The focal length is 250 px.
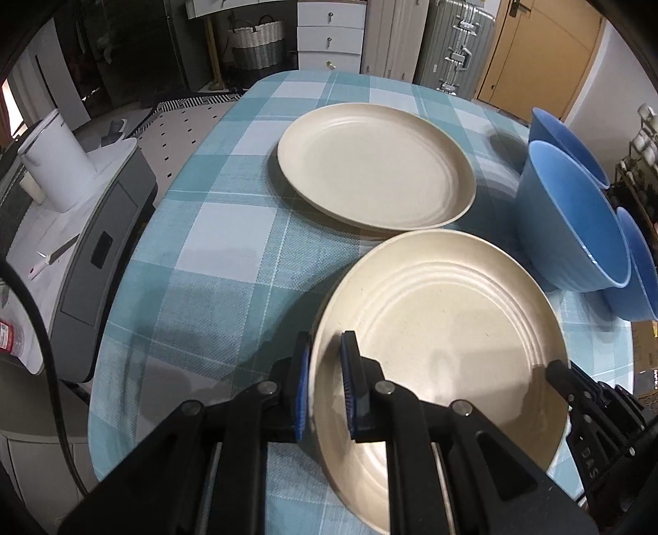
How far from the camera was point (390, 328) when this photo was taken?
14.4cm

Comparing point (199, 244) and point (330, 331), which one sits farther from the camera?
point (199, 244)

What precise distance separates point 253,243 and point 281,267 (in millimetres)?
33

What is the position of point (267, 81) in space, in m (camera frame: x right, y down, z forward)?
(-0.105, -0.338, 0.343)

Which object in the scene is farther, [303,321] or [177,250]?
[177,250]

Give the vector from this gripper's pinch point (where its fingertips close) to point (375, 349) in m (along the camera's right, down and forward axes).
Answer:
(0.028, 0.008, 0.007)

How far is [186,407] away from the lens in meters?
0.062

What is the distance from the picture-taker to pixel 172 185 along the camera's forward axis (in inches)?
8.93

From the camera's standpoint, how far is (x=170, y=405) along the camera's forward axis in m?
0.138

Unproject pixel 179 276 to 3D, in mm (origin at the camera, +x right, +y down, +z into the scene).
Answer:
(-120, 2, 182)

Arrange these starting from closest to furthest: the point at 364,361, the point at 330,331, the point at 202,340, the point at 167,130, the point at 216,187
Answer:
the point at 364,361
the point at 330,331
the point at 202,340
the point at 216,187
the point at 167,130

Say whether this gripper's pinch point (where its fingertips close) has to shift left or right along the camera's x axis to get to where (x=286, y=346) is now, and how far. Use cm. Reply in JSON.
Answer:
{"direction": "left", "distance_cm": 2.7}

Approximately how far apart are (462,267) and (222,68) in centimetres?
183.9

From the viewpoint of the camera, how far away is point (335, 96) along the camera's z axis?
1.027 feet

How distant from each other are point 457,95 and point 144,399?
1.649 meters

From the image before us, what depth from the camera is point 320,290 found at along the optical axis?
0.181m

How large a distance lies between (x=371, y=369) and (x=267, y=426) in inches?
1.68

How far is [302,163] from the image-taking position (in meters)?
0.227

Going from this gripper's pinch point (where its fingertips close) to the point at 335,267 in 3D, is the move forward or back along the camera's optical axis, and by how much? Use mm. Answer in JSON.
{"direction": "forward", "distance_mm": 59}

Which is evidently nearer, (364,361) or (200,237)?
(364,361)

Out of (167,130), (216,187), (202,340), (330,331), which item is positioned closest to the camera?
(330,331)

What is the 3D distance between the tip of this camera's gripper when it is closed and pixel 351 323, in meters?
0.016

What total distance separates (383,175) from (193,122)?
4.283 ft

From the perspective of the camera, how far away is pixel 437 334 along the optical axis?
0.485 feet

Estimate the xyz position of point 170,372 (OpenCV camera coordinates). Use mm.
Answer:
(-114, 72, 149)

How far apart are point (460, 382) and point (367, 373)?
0.098m

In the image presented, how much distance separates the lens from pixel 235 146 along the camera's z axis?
0.833 feet
